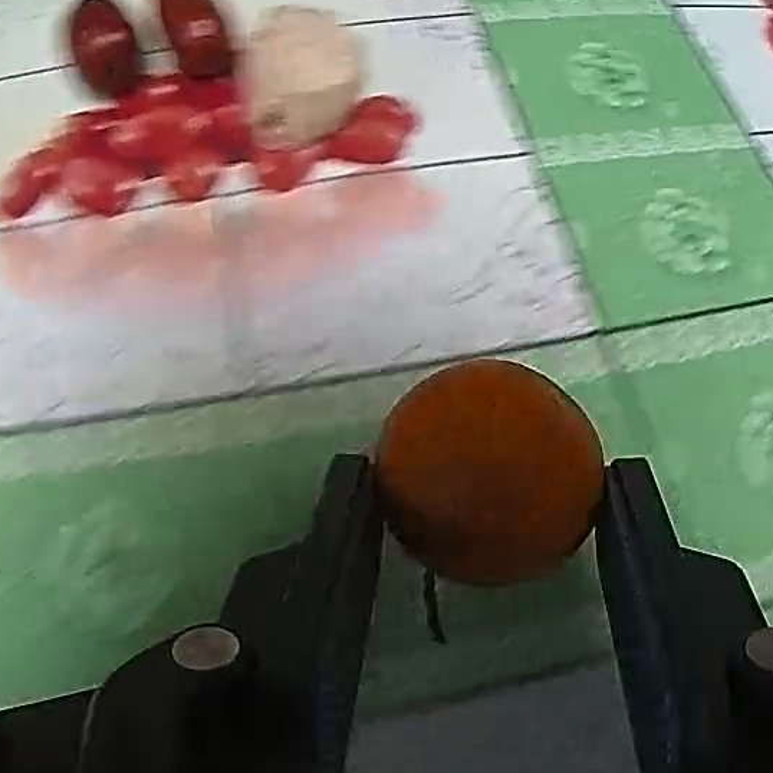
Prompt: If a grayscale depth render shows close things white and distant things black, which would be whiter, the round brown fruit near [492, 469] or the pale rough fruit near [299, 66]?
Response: The round brown fruit

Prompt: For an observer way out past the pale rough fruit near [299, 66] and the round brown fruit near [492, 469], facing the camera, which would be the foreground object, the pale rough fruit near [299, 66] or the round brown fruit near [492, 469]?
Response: The pale rough fruit

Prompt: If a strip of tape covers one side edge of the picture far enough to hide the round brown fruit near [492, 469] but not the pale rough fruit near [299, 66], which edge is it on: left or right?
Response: Right

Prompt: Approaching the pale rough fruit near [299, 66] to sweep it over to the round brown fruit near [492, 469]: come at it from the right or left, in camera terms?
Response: Left

